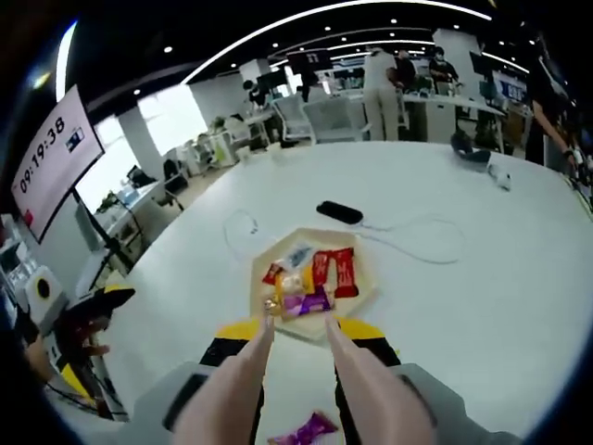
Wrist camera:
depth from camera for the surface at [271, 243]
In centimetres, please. 43.4 centimetres.
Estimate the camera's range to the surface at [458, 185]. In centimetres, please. 39.6 centimetres.
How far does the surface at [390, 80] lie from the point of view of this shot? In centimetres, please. 143.6 centimetres.
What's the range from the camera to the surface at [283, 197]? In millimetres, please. 573 millimetres.
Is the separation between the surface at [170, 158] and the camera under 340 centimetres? Yep.
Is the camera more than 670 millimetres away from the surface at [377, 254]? Nope.
